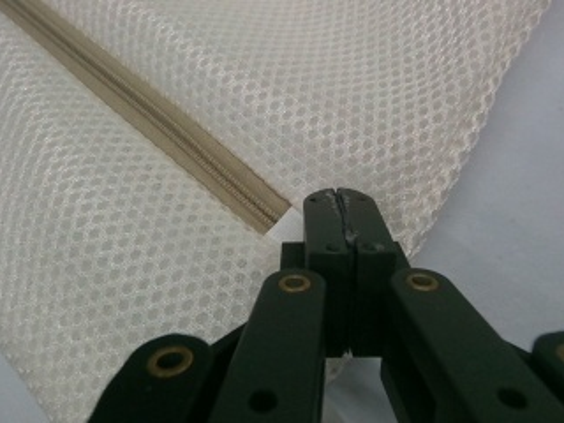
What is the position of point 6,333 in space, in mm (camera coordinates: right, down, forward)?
(-69, 31, 101)

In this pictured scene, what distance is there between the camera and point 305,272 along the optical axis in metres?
0.073

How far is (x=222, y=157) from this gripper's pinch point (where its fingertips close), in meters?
0.043

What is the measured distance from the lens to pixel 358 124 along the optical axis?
0.345 ft

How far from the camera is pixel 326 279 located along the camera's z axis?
0.246 ft

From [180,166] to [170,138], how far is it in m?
0.012

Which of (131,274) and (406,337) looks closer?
(406,337)

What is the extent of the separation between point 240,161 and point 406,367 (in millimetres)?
71

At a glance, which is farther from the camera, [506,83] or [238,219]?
[506,83]

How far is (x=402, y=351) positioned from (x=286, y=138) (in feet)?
0.208

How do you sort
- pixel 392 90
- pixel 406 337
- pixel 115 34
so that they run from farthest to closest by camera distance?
pixel 115 34 > pixel 392 90 > pixel 406 337

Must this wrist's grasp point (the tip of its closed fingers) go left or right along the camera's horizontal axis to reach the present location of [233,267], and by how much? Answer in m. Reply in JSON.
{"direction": "left", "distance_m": 0.030}

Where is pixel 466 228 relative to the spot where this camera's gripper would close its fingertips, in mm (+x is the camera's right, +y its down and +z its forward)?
(38, -3, 0)

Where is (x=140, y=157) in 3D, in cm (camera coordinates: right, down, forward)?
(-4.1, -1.6, 11.4)

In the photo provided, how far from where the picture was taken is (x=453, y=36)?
0.116 metres

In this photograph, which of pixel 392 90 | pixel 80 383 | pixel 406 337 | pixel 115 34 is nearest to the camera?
pixel 406 337

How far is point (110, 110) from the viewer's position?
13.0 centimetres

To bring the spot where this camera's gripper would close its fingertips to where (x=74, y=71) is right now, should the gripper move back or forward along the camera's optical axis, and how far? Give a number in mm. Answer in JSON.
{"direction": "forward", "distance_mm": 34}

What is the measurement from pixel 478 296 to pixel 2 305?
0.416 ft

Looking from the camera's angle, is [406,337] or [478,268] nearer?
[406,337]

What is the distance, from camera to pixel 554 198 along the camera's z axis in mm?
110

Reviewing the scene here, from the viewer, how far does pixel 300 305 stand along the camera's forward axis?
64mm

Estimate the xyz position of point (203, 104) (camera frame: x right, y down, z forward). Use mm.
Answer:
(-24, -33, 120)

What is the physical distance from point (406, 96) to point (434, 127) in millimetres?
14

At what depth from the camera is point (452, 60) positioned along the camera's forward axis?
4.41 inches

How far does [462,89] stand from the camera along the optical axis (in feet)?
0.348

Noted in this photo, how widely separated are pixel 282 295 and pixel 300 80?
7.4 centimetres
